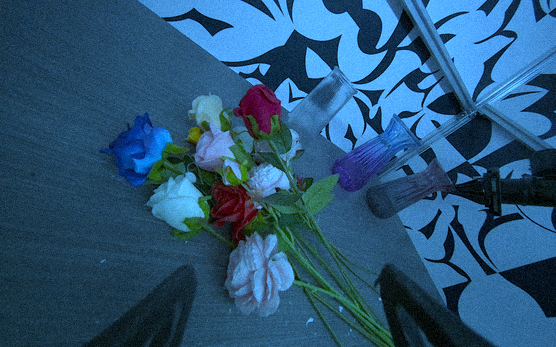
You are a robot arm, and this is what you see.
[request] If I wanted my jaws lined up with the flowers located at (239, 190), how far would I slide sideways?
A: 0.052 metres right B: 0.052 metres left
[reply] B
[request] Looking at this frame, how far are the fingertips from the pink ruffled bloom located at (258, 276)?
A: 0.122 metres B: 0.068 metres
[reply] A
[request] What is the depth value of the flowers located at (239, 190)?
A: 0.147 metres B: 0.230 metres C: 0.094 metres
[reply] B
